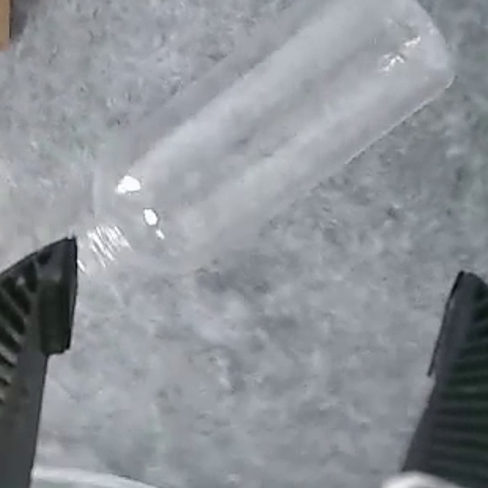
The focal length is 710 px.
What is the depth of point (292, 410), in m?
0.207
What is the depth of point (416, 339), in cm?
20.5
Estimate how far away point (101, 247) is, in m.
0.213
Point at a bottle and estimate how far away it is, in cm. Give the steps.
Location: (320, 84)
Edges: (205, 78), (294, 198)
Size in pixels = √((294 - 205)² + (198 - 78)²) = 149 px
Actual size ≈ 4.4 cm
Depth = focal length · actual size / size in pixels = 710 · 4.4 / 149 = 21.0 cm
